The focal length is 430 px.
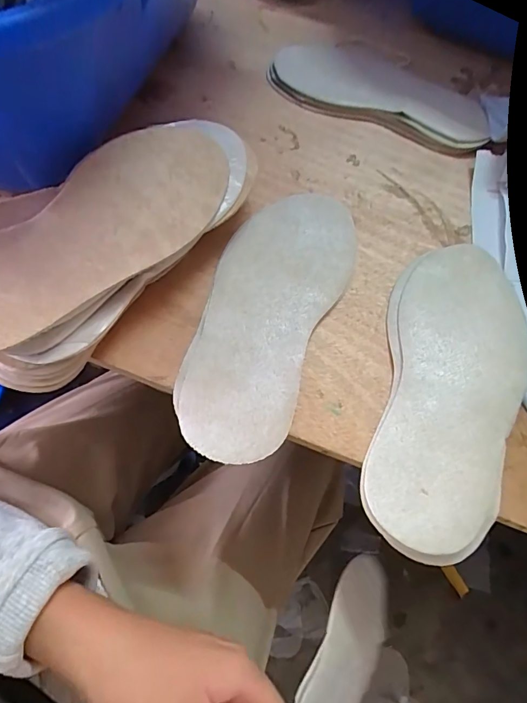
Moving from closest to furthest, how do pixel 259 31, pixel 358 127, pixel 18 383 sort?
pixel 18 383 → pixel 358 127 → pixel 259 31

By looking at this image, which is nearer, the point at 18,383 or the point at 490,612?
the point at 18,383

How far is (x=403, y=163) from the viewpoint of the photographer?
1.376 ft

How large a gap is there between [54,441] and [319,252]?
31.4 centimetres

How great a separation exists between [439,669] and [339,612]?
0.69 m

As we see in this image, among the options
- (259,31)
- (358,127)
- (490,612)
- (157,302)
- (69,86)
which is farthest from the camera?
(490,612)

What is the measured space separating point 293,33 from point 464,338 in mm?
404

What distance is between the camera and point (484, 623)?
0.85m

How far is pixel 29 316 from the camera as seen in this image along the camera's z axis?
270mm

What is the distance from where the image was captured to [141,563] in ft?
1.24

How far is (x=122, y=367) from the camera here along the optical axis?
0.31 m

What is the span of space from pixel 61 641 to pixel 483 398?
0.29 m

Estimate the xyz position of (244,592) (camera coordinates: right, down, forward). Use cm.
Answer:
(-1.7, 21.6, 38.3)

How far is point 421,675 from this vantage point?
2.594ft

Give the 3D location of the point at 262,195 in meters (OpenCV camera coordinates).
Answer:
(-0.001, -0.143, 0.392)

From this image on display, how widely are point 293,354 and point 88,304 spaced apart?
14.4 cm

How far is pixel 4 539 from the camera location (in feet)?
0.77

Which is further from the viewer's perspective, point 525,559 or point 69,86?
point 525,559

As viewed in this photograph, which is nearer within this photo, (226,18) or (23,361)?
(23,361)

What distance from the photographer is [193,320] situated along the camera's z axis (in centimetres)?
32.7

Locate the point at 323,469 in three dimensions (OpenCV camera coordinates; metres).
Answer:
(0.070, 0.137, 0.498)

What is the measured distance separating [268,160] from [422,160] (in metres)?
0.15

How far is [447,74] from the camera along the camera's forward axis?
0.48m
